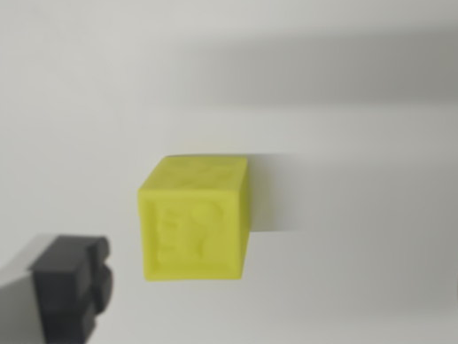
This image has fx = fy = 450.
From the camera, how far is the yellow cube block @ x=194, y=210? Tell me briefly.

9.6 inches or so.

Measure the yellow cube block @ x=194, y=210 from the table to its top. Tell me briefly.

Its top is 2.0 inches up.

